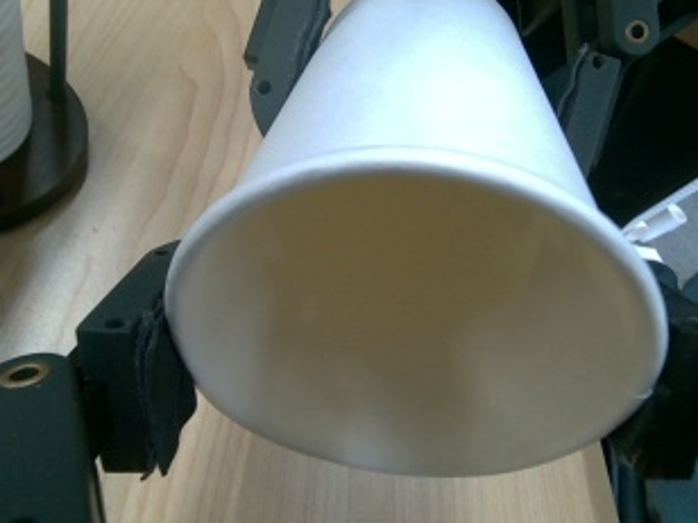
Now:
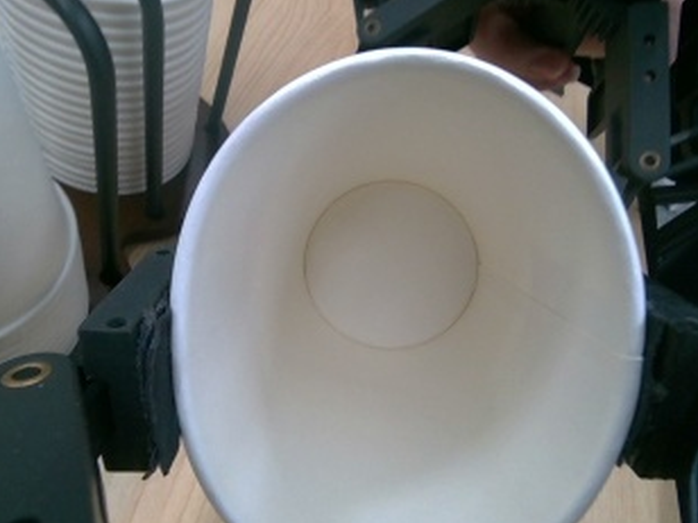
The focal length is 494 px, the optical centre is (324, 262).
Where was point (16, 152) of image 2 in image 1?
out of view
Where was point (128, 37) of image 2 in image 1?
out of view
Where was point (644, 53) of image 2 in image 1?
out of view
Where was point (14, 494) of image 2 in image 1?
on the gripper
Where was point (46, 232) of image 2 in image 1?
out of view
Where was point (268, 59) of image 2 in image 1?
[123, 17]
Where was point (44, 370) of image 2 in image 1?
on the gripper
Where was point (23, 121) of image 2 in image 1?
out of view
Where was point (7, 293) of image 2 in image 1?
out of view
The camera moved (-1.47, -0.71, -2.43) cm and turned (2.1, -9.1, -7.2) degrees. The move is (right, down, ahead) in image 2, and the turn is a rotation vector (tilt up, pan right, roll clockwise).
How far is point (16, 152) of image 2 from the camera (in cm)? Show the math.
Same point in image 1: out of view, so can't triangulate
Depth ≈ 11.6 cm
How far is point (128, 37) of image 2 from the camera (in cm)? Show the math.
Same point in image 1: out of view, so can't triangulate
Depth ≈ 16.2 cm
